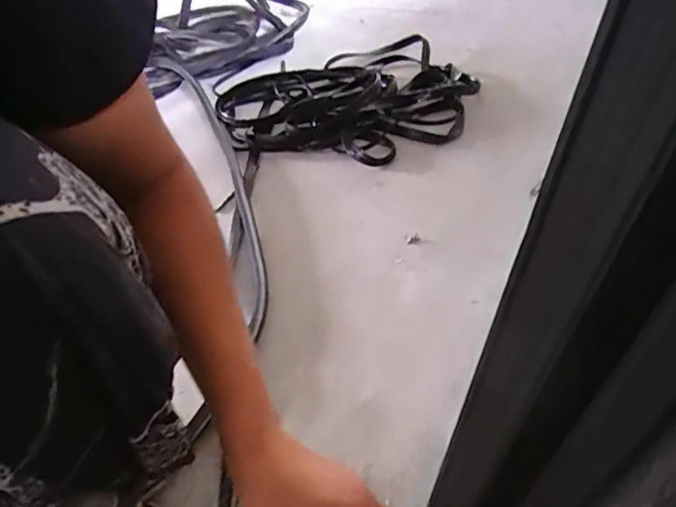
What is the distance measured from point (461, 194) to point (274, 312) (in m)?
0.393

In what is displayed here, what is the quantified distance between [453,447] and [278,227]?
580 mm

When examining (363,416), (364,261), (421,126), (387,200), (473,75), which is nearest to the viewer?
(363,416)

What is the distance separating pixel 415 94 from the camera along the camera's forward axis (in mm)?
1059

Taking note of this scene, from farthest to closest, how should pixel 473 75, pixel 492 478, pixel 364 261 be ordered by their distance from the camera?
pixel 473 75 > pixel 364 261 > pixel 492 478

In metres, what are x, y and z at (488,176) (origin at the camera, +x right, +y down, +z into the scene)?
(0.259, -0.133, 0.898)

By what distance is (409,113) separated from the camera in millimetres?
1033

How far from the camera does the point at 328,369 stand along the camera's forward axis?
0.608m

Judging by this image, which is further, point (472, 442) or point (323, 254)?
point (323, 254)

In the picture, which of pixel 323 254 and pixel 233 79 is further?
pixel 233 79

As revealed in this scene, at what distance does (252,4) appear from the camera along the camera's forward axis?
5.231 feet

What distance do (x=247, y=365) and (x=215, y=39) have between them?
4.481 ft

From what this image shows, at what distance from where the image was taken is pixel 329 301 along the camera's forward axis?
717mm

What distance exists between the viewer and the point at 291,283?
29.26 inches

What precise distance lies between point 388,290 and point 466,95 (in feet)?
1.753

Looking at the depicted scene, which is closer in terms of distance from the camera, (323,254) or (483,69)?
(323,254)

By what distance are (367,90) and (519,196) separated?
0.422 m

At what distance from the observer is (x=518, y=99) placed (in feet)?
3.241

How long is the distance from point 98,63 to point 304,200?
64.4 centimetres

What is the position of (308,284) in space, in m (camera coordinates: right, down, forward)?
(-0.042, 0.044, 0.746)

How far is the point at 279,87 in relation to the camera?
3.791ft

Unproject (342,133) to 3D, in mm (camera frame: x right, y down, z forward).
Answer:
(9, -224, 974)

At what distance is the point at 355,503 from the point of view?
1.056 ft
